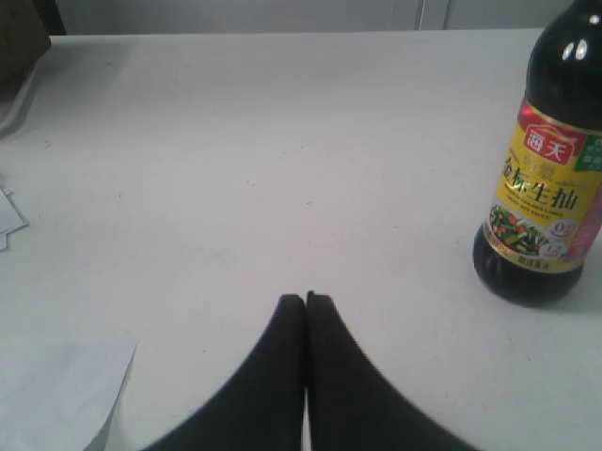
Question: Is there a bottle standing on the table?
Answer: Yes, there is.

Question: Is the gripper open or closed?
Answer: The gripper is closed.

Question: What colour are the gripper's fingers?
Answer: The gripper's fingers are black.

Question: how far forward must the claw go to be level with the label at <547, 194>
Answer: 13.5 centimetres

Question: how far left or right do the fingers have to go to be in line with the label at <547, 194>
Answer: right 13.1 centimetres

